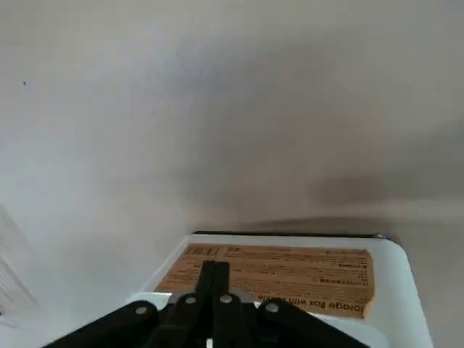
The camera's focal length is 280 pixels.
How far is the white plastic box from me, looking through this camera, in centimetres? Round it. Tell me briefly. Maybe 15 cm.
